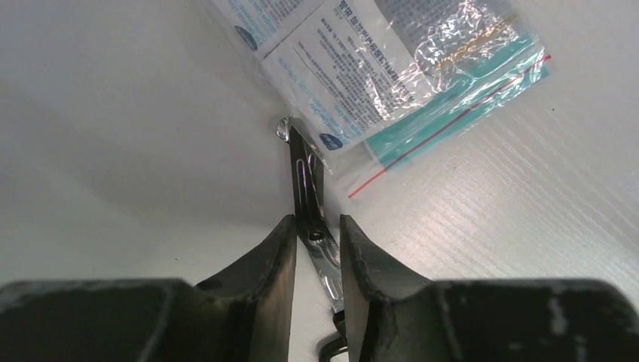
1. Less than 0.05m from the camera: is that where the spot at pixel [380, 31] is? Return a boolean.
false
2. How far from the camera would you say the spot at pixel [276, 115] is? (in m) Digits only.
0.136
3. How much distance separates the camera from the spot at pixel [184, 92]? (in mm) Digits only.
133
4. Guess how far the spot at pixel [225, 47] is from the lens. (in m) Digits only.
0.128
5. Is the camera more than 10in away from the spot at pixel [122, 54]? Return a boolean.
false
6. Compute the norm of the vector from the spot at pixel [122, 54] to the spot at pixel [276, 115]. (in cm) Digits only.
6.5
